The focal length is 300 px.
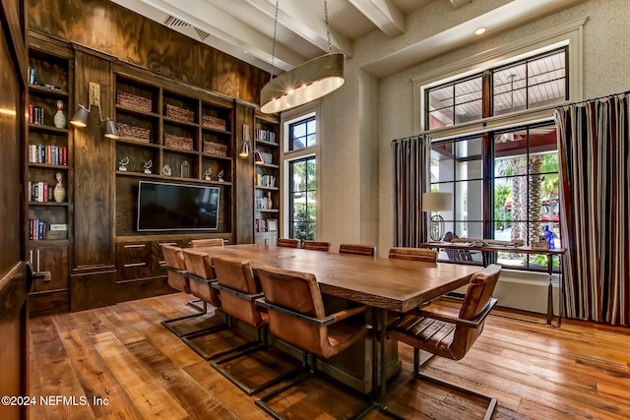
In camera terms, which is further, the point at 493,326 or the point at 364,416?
the point at 493,326

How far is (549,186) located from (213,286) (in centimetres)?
398

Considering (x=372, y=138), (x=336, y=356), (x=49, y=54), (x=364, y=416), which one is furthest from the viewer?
(x=372, y=138)

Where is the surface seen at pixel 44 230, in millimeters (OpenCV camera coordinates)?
(-3174, 243, 3498)

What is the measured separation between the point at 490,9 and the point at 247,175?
417 centimetres

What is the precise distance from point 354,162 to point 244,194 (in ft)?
6.68

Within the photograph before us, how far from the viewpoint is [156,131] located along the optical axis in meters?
4.48

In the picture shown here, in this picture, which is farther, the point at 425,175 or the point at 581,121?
the point at 425,175

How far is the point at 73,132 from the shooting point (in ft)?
12.0

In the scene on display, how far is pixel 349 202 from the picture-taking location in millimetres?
4906

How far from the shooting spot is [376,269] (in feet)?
7.27

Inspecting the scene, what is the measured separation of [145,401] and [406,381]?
5.63 ft

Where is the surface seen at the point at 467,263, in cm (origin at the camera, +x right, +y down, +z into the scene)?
(215, 75, 422)

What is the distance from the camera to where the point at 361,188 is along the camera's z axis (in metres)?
4.78

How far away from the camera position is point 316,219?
17.9 feet

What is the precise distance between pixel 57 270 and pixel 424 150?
5.00 metres

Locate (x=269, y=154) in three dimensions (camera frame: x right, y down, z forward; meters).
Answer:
(-0.93, -1.12, 6.04)

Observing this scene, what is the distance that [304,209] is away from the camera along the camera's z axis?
6023mm

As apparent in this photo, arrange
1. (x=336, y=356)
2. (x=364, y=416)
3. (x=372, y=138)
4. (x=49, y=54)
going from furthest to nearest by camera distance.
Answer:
(x=372, y=138)
(x=49, y=54)
(x=336, y=356)
(x=364, y=416)

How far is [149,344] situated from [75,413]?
907 mm

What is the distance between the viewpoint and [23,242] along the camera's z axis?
1.01 meters

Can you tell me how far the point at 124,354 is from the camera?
8.13 feet
